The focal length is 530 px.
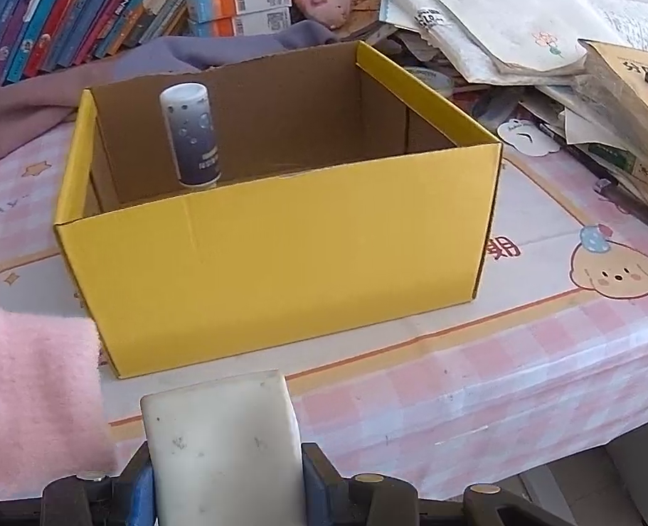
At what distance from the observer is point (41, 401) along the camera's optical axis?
0.14 m

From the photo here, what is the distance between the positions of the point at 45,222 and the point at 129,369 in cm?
23.2

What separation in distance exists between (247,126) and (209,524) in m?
0.39

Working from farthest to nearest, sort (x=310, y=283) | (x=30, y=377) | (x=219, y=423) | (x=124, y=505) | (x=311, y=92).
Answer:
(x=311, y=92)
(x=310, y=283)
(x=30, y=377)
(x=219, y=423)
(x=124, y=505)

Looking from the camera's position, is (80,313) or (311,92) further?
(311,92)

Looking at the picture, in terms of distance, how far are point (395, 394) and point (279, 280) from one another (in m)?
0.09

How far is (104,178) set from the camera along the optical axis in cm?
39.2

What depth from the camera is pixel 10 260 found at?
406 millimetres

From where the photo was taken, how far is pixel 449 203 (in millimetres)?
295

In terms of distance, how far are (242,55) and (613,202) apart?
51.3cm

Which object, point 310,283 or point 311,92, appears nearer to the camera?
point 310,283

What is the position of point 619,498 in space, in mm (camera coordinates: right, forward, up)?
(659, 929, -465)

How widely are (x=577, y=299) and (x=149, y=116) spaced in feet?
1.20

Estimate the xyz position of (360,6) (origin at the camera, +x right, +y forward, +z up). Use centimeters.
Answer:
(7.1, 76.9, 40.3)

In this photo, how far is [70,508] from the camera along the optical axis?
7.2 centimetres

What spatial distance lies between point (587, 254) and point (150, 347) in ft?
1.12

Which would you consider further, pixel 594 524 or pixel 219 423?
pixel 594 524

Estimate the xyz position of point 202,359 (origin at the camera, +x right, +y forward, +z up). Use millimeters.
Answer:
(-74, 313, -58)

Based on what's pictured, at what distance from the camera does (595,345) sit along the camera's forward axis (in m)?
0.33

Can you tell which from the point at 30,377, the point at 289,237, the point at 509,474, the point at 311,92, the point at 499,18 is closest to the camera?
the point at 30,377

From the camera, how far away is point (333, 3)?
720mm

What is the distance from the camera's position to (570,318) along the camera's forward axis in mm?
347

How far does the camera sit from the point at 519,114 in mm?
590
